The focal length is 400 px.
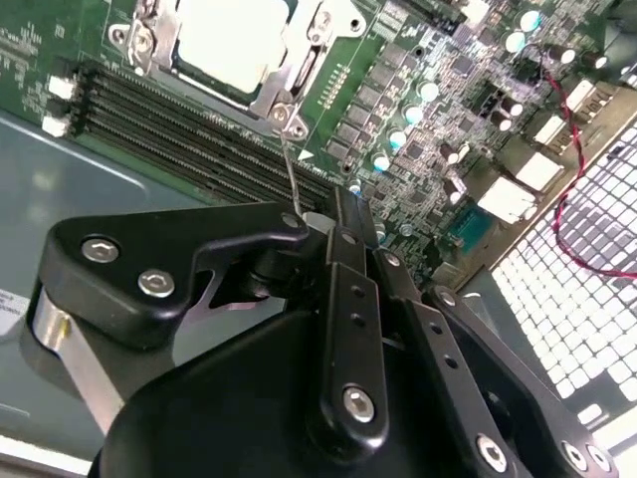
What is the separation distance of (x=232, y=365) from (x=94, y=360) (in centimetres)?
2.3

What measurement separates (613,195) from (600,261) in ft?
0.094

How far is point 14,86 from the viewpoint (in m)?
0.195

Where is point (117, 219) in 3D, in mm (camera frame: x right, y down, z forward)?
(-41, -4, 82)

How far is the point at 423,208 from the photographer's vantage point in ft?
0.737

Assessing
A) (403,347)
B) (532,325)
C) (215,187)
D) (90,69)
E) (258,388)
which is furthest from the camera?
(215,187)

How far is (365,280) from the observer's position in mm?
98

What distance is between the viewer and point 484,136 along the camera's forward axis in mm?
202

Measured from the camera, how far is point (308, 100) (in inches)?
7.66

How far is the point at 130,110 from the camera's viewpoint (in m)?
0.198

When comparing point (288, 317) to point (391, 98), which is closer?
point (288, 317)

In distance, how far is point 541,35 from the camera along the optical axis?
17.7 cm

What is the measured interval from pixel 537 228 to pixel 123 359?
182 mm

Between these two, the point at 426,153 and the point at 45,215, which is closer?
the point at 45,215

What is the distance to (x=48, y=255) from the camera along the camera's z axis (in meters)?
0.069

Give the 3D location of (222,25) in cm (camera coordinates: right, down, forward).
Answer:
(-4.1, -9.2, 17.1)

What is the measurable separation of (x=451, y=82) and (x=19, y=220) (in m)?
0.207

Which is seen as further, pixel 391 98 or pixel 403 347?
pixel 391 98

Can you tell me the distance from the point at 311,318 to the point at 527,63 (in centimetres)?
16.6

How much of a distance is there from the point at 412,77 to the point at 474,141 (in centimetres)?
4.8

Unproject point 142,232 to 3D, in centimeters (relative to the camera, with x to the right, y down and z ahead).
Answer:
(-3.6, -0.1, 8.1)

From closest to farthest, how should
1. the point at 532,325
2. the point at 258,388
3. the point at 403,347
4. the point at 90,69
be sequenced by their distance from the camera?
the point at 258,388 → the point at 403,347 → the point at 532,325 → the point at 90,69

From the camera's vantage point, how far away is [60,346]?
0.245ft
